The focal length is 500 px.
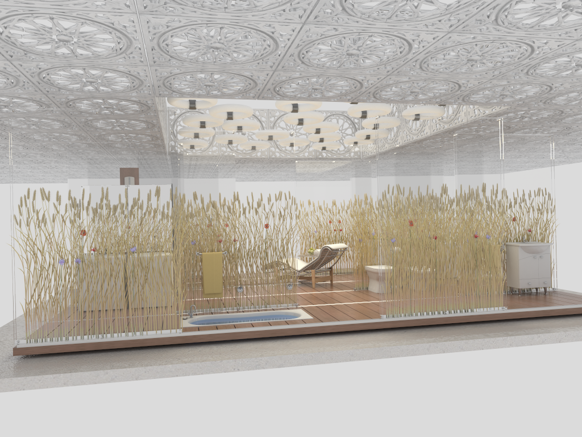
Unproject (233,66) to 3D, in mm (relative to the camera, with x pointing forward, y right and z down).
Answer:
(4848, -555, -1462)

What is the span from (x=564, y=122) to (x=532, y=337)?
409 centimetres

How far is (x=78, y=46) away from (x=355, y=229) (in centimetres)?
583

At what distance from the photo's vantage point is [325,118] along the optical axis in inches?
506

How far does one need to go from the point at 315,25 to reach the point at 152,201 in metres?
2.96

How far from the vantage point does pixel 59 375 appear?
4.99m

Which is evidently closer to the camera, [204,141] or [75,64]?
[75,64]

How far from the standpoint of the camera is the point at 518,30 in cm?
408

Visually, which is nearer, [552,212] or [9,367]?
[9,367]

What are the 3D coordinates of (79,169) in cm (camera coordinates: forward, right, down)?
(567, -238, -55)

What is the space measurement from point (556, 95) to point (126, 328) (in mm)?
5989

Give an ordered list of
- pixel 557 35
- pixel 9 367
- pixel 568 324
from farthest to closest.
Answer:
pixel 568 324, pixel 9 367, pixel 557 35

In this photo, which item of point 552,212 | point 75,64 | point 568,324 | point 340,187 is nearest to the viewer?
point 75,64

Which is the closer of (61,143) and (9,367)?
(9,367)

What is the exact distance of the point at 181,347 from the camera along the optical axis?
5.92m

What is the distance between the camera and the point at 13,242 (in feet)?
18.1

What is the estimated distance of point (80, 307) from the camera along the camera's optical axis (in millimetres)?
5667

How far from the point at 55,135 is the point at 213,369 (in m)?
3.11

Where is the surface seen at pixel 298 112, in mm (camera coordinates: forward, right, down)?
(8464, 129, -1770)

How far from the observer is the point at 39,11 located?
11.5 ft

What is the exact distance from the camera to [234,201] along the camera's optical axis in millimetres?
7290

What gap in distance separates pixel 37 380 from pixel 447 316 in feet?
16.0

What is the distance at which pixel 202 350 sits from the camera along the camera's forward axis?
574 centimetres
